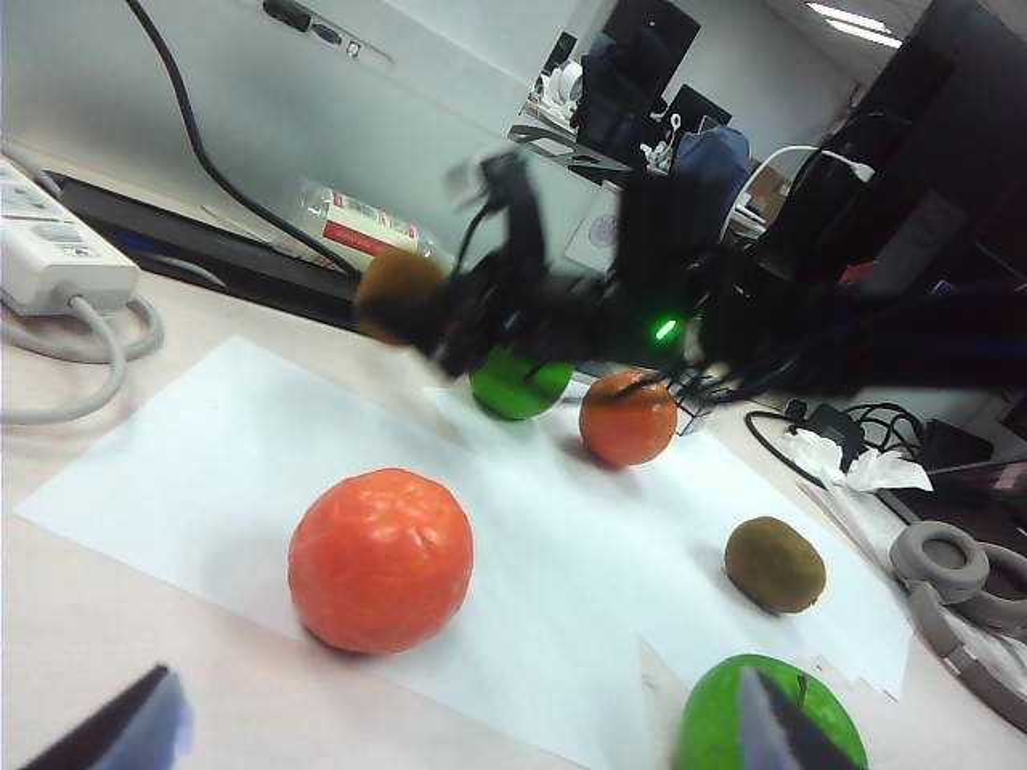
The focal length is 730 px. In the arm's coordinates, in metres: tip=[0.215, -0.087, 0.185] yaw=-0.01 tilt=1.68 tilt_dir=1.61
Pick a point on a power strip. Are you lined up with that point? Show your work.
Power strip: at (48, 257)
Spot straight below the gripper: below the image
Offset right in the image ≈ -0.205 m
Offset up in the image ≈ 0.287 m
Image right, in the arm's axes = (cos(yaw), sin(yaw)) = (cos(-0.01), sin(-0.01)) = (1.000, -0.010)
Image up, in the arm's axes = (-sin(yaw), cos(yaw)) = (0.010, 1.000)
Move = offset right × image right + offset up × image up = -0.205 × (1.000, -0.010) + 0.287 × (0.010, 1.000) = (-0.202, 0.289) m
Target = tip + move = (0.215, -0.087) + (-0.202, 0.289) = (0.013, 0.202) m
Length of the move = √((-0.202)² + 0.289²) = 0.353 m
Lined up (within 0.02 m)? 0.353 ≥ 0.02, so no
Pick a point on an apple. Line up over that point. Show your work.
Apple: at (716, 717)
Spot straight below the gripper: below the image
Offset right in the image ≈ 0.163 m
Offset up in the image ≈ 0.171 m
Image right, in the arm's axes = (cos(yaw), sin(yaw)) = (cos(-0.01), sin(-0.01)) = (1.000, -0.010)
Image up, in the arm's axes = (-sin(yaw), cos(yaw)) = (0.010, 1.000)
Move = offset right × image right + offset up × image up = 0.163 × (1.000, -0.010) + 0.171 × (0.010, 1.000) = (0.165, 0.169) m
Target = tip + move = (0.215, -0.087) + (0.165, 0.169) = (0.380, 0.082) m
Length of the move = √(0.165² + 0.169²) = 0.236 m
Lined up before moving (within 0.02 m)? 0.236 ≥ 0.02, so no
